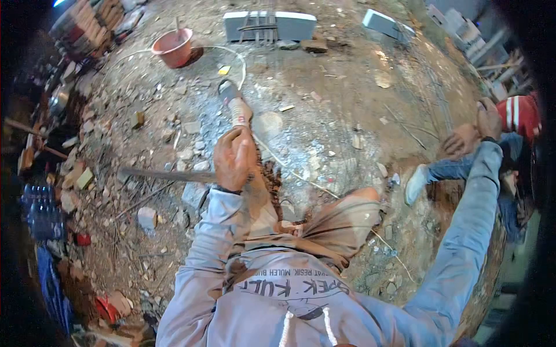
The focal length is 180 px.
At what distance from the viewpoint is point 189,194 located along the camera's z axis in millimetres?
735

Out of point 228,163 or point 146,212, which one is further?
point 146,212

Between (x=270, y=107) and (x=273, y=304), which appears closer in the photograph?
(x=273, y=304)

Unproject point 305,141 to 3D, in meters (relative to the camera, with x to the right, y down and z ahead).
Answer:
(0.158, -0.138, 0.871)

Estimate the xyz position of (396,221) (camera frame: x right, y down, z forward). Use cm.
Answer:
(69.9, 29.8, 80.9)

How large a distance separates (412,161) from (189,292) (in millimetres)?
1253

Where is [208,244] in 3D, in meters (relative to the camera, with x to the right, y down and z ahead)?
(-0.129, 0.149, 0.316)

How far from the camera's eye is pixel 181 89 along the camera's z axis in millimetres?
908

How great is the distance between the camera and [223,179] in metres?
0.350

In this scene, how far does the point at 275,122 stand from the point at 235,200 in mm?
611

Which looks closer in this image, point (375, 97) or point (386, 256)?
point (386, 256)

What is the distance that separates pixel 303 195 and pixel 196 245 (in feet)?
1.910

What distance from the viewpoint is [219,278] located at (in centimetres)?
29.9

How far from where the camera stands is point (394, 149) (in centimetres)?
90.1

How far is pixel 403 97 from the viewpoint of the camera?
981 mm

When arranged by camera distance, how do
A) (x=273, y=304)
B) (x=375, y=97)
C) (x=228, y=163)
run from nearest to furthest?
(x=273, y=304), (x=228, y=163), (x=375, y=97)

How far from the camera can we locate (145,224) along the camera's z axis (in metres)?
0.726

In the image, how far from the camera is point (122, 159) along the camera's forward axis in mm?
798

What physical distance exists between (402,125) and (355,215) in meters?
0.846

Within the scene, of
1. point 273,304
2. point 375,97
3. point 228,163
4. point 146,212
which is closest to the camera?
point 273,304

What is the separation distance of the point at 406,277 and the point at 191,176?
1.387 metres

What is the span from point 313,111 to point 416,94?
101.1 centimetres

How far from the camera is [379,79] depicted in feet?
3.308
